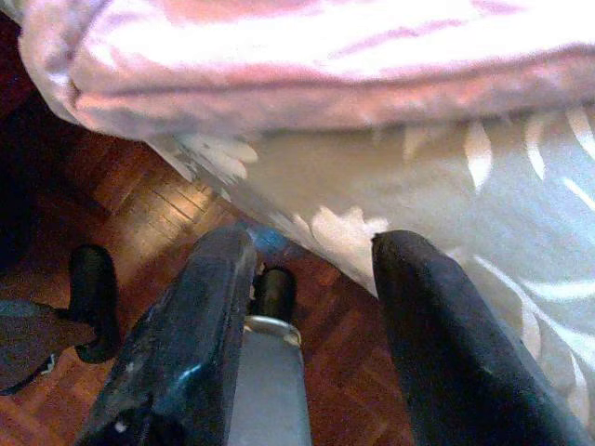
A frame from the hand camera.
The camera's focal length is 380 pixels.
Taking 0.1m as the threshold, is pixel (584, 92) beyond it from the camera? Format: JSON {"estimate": true}
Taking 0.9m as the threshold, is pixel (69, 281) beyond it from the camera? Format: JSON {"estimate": false}
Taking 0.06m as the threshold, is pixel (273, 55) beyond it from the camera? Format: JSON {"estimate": true}
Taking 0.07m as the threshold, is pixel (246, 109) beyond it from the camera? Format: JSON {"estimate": true}
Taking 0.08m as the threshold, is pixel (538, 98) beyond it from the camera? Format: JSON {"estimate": true}
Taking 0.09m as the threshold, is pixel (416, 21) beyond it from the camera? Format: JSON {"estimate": true}
